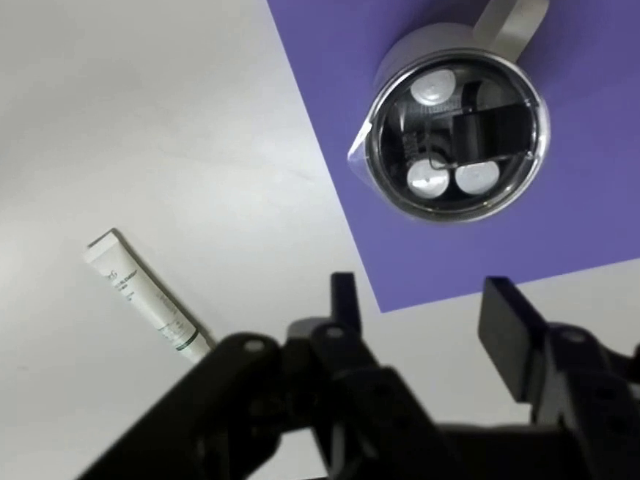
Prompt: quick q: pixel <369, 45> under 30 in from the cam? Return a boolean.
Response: true

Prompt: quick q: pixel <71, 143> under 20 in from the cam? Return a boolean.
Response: true

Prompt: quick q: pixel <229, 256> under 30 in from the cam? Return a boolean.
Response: true

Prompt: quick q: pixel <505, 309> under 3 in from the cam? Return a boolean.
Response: false

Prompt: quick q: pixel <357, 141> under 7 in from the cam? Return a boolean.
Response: false

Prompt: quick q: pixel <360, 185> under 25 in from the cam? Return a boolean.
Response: true

